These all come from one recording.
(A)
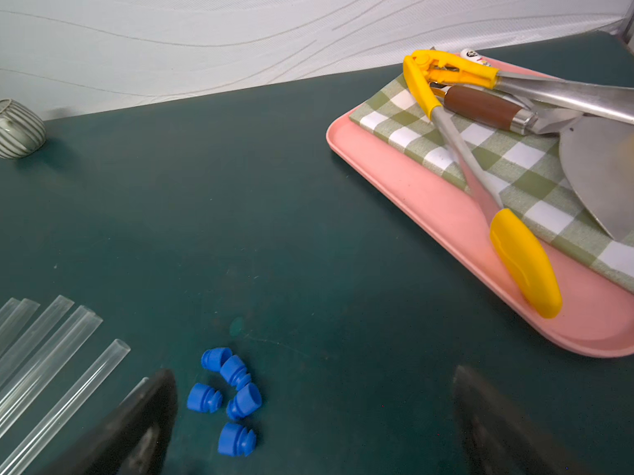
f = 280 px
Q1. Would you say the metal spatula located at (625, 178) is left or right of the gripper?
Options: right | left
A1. right

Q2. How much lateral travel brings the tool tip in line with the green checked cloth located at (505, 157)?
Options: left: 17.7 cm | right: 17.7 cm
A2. right: 17.7 cm

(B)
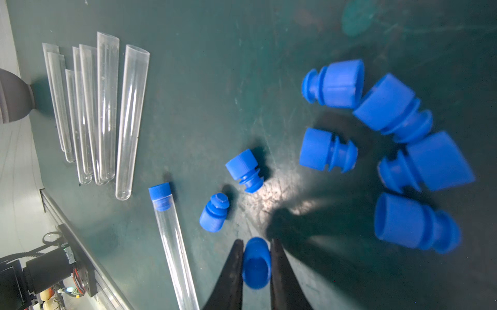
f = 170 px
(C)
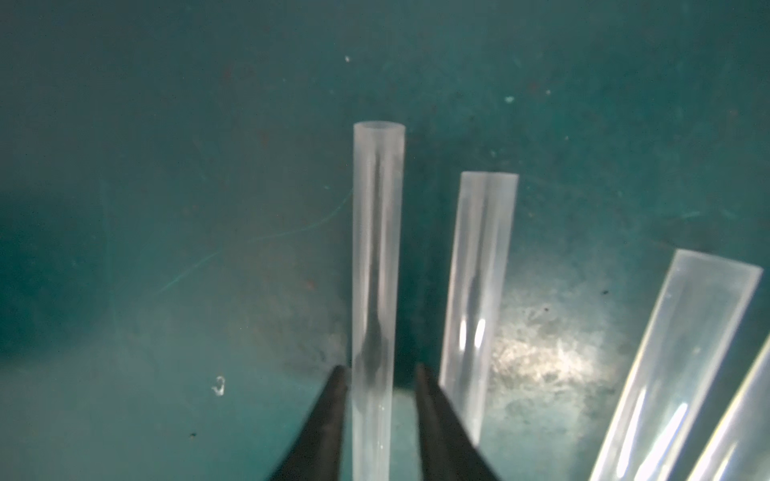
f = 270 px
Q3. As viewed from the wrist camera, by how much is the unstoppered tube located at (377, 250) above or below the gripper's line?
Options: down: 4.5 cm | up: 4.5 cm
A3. up: 4.5 cm

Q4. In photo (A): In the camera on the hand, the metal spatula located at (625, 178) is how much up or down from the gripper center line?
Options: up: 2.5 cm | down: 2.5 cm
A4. up: 2.5 cm

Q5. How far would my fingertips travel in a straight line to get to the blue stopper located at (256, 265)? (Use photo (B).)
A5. 1.5 cm.

